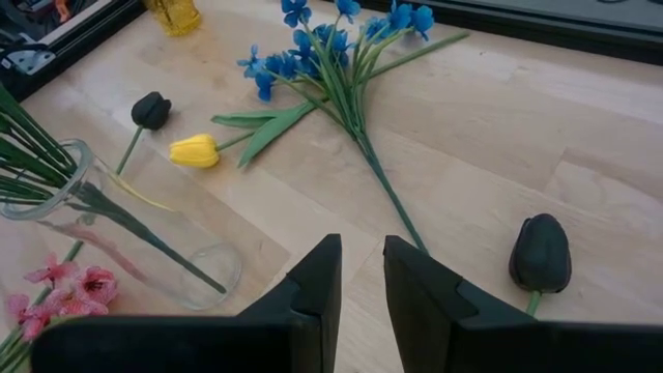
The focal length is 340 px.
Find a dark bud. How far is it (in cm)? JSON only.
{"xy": [540, 263], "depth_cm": 19.2}
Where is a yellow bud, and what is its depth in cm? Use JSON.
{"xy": [194, 153], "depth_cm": 31.8}
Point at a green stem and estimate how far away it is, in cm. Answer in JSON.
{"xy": [535, 298], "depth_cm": 19.8}
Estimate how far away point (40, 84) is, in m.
0.54
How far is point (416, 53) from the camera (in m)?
0.35
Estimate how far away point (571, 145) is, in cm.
25.8
